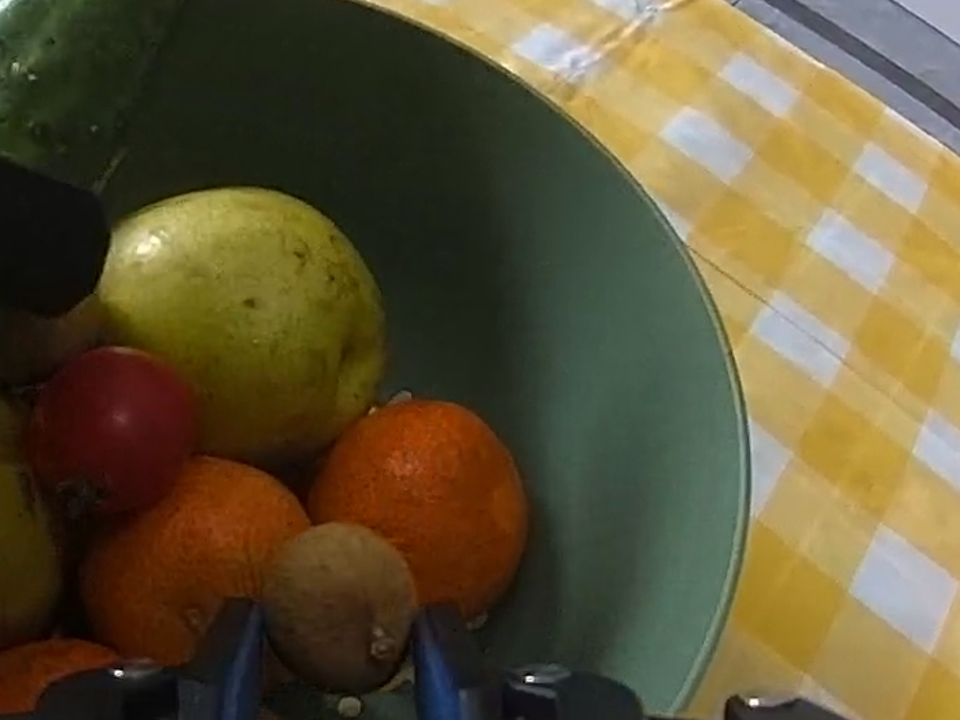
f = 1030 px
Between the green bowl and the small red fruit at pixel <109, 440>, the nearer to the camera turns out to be the small red fruit.
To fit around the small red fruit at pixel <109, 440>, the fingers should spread three centimetres.
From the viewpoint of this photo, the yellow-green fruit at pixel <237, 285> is nineteen centimetres away.
